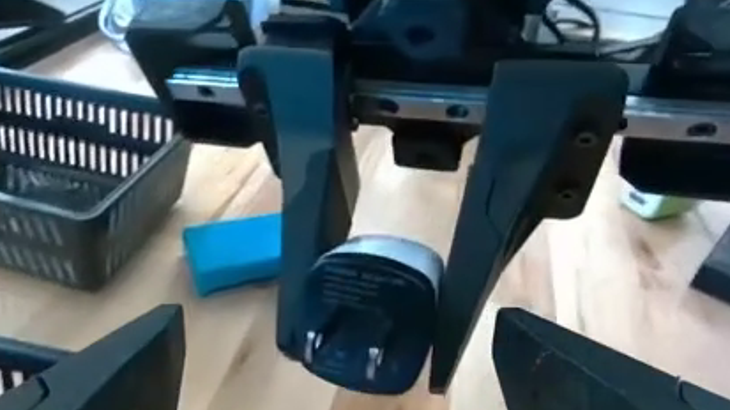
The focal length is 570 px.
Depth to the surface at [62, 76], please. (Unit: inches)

17.6 in

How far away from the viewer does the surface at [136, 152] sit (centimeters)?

30.8 cm

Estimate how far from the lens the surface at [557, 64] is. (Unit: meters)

0.137 m

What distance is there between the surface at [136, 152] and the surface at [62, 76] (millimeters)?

200 mm

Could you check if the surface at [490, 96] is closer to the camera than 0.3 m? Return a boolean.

true

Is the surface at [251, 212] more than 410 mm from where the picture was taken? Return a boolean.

false

